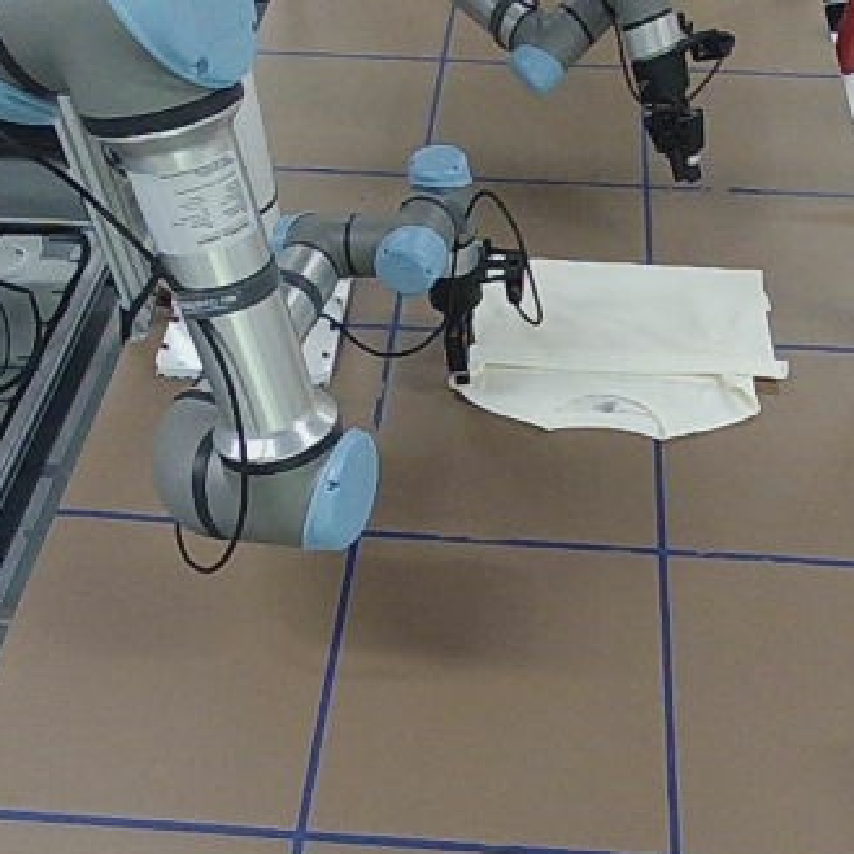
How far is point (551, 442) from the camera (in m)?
1.345
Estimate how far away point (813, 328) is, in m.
1.487
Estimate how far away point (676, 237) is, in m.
1.626
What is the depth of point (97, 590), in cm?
119.8
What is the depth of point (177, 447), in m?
0.913
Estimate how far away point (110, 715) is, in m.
1.103
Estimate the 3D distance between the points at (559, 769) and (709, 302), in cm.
83.1
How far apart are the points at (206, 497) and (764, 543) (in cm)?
71.8
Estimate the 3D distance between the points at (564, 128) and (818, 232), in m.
0.515
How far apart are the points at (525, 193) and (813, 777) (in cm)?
112.7
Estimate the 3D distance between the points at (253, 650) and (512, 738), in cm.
33.0
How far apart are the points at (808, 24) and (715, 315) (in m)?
0.997
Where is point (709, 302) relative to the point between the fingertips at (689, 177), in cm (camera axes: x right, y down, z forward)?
4.6, 17.1, 6.3
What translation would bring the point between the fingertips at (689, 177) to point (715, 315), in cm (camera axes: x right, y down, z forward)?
5.2, 19.5, 5.2
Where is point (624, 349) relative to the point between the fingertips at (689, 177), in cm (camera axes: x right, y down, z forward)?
-9.9, 26.0, -0.3
